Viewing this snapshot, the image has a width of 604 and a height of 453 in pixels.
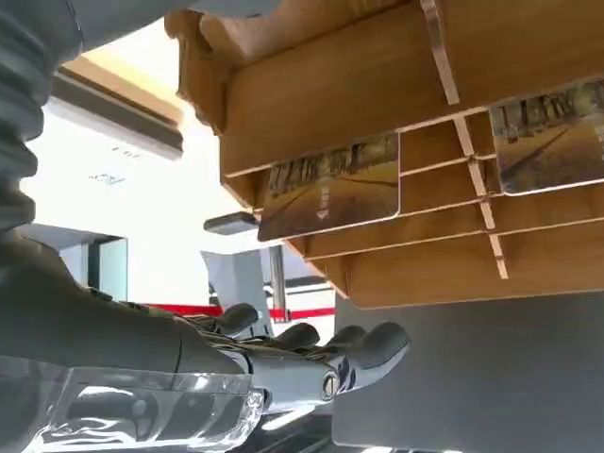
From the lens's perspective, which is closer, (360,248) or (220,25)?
(220,25)

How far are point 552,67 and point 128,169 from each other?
271mm

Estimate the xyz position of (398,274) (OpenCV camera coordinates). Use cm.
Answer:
(6.2, 3.1, 26.2)

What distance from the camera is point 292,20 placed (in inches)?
6.69

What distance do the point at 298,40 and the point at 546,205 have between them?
0.444 ft

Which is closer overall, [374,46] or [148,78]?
[374,46]

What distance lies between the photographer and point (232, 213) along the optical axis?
539 millimetres

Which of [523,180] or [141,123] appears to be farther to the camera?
[141,123]

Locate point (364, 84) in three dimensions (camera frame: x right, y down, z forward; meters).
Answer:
(0.024, -0.055, 0.158)

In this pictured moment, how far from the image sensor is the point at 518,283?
0.749 feet

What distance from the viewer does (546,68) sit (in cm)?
12.7

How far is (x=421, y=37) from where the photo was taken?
151mm

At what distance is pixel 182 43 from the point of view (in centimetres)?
17.6

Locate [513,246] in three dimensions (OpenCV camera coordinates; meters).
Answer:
(0.123, 0.012, 0.235)

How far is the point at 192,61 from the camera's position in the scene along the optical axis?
17.7 cm

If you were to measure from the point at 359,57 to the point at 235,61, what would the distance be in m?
0.061

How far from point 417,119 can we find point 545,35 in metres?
0.046

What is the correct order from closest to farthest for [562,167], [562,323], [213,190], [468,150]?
[562,167]
[468,150]
[562,323]
[213,190]

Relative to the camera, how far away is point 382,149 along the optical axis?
0.149 meters

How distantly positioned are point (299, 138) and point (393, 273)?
0.131m

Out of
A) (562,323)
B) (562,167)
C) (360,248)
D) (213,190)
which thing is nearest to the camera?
(562,167)

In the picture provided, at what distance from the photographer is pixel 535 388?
28.4 cm

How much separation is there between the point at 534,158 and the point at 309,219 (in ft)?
0.241
